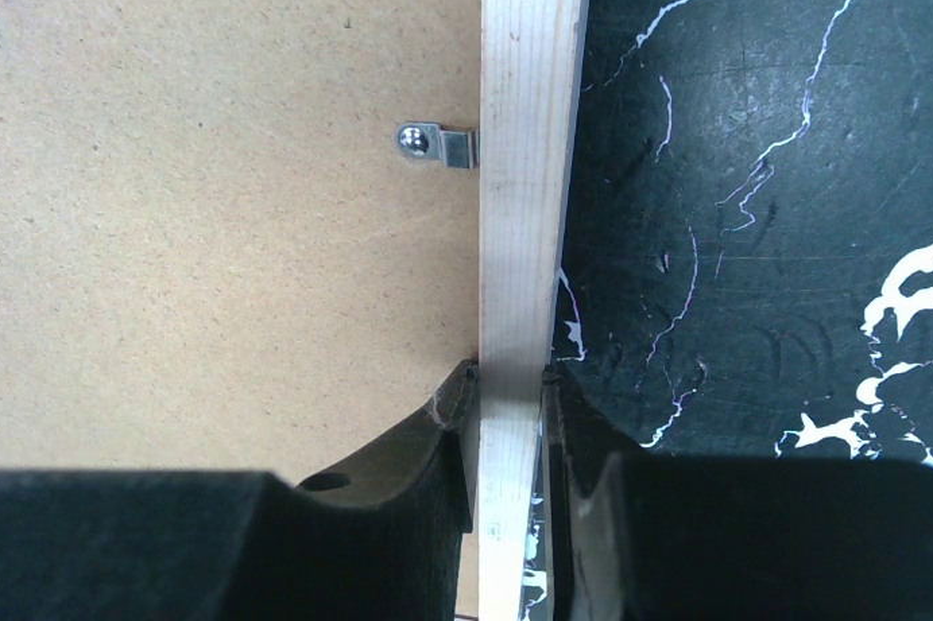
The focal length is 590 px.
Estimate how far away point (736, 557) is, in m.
0.031
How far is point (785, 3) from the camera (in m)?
0.100
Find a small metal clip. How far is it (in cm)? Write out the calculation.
Location: (425, 142)
Edge pixels: (395, 137), (477, 152)
Span in pixels = √((477 - 395)² + (152 - 137)²) = 83 px
Physical span ≈ 1.8 cm
Distance = focal length · physical span / span in pixels = 590 · 1.8 / 83 = 12.8 cm
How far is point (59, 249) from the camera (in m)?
0.154
